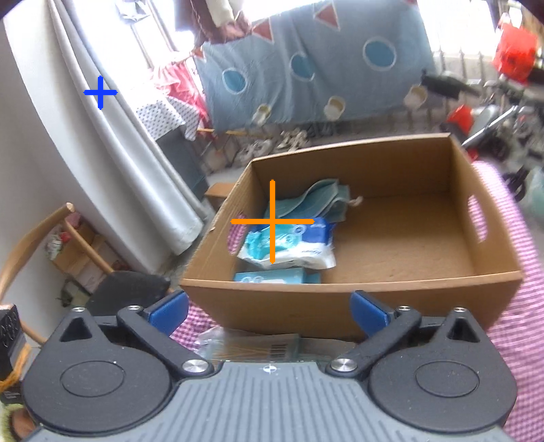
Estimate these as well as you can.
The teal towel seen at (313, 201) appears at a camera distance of 16.7 inches.
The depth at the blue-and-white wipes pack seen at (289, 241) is 14.4 inches.
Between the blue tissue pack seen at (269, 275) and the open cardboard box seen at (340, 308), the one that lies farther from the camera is the blue tissue pack.
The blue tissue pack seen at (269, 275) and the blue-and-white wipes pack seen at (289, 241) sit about 2.2 inches from each other.
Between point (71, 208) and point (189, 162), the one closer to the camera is point (71, 208).
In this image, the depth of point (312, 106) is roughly 61.4 inches.
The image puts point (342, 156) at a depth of 15.3 inches.
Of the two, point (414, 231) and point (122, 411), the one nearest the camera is point (122, 411).
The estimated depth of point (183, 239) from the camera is 47.7 inches.
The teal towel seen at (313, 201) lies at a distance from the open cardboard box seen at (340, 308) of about 9.5 inches.
